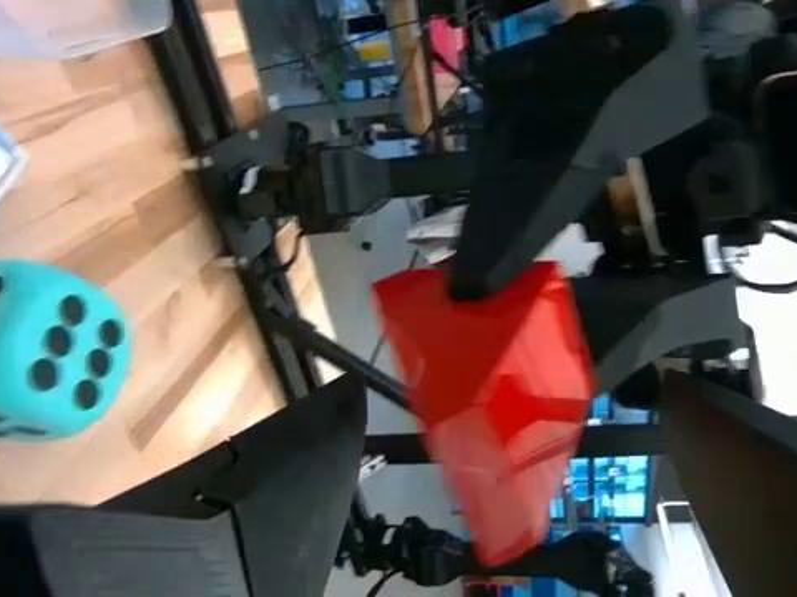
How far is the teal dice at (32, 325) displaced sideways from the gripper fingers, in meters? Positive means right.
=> -0.233
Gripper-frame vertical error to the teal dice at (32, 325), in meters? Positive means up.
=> -0.047
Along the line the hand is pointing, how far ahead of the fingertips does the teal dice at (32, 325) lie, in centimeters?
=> 15.1
